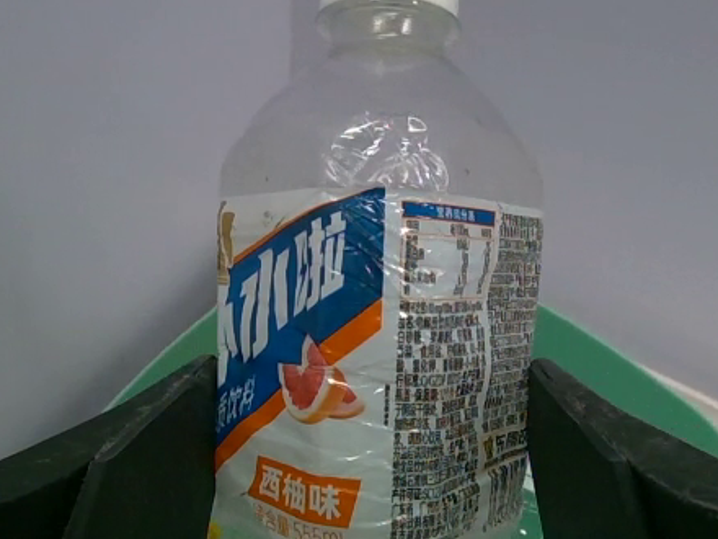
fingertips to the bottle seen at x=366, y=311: 3.5 cm
